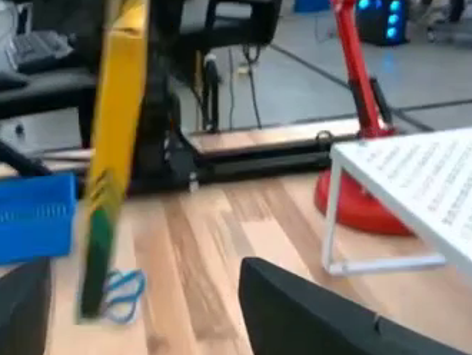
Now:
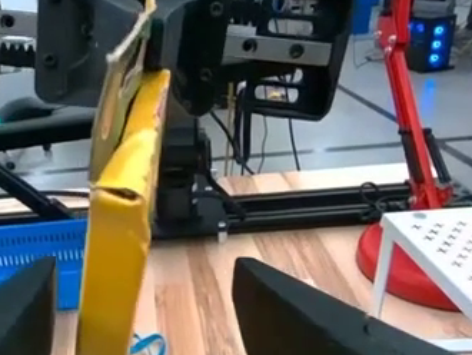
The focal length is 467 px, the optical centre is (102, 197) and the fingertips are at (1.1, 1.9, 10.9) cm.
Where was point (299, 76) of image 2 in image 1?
[249, 13]
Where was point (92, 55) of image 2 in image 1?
out of view
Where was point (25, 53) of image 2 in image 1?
out of view
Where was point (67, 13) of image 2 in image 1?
out of view
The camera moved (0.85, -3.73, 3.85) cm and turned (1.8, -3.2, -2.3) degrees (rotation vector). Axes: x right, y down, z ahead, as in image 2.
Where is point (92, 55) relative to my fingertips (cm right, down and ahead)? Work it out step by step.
Same point in image 1: out of view, so can't triangulate
Estimated depth ≈ 17.7 cm
Right of the camera = (x − centre x) × depth ÷ focal length = (92 − 102) × 17.7 ÷ 467 = -0.4 cm
Down from the camera = (y − centre y) × depth ÷ focal length = (55 − 197) × 17.7 ÷ 467 = -5.4 cm
Offset = (right, down, depth) − fingertips = (-0.4, -5.4, 17.7) − (1.1, 1.9, 10.9) = (-1.5, -7.3, 6.8) cm
Is that point where the fingertips would close? no
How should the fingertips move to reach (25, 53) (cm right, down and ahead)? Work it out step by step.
Same point in image 1: out of view, so can't triangulate
Estimated depth ≈ 20.0 cm
Right of the camera = (x − centre x) × depth ÷ focal length = (25 − 102) × 20.0 ÷ 467 = -3.3 cm
Down from the camera = (y − centre y) × depth ÷ focal length = (53 − 197) × 20.0 ÷ 467 = -6.2 cm
Offset = (right, down, depth) − fingertips = (-3.3, -6.2, 20.0) − (1.1, 1.9, 10.9) = (-4.4, -8.1, 9.1) cm
Is that point where the fingertips would close? no
